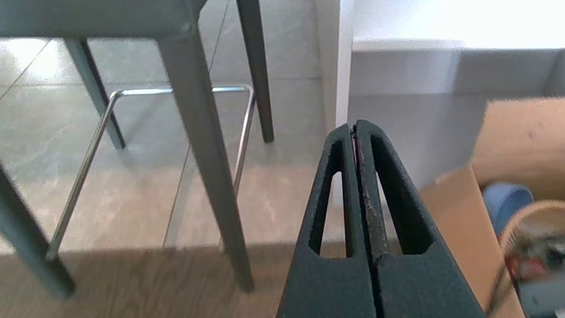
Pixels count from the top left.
<question>How far away from the viewer does the spot at pixel [99, 214] sit (cm)?</question>
<answer>93.5 centimeters</answer>
<question>How far away from the viewer does the spot at pixel [561, 264] sit (cm)?</question>
<answer>59.2 centimeters</answer>
<question>How far away from the viewer does the spot at pixel [248, 199] sit (cm)?</question>
<answer>93.4 centimeters</answer>
<question>How far away from the viewer does the spot at pixel [304, 2] sit (cm)?</question>
<answer>160.8 centimeters</answer>
<question>How far away from the viewer does the spot at pixel [167, 149] sit (cm)?</question>
<answer>106.9 centimeters</answer>
<question>How far away from the viewer does the spot at pixel [9, 128] sit (cm)?</question>
<answer>116.9 centimeters</answer>
<question>what is distance between the spot at pixel [561, 264] and the spot at pixel [304, 2]
Use cm.</question>
<answer>133.1 centimeters</answer>
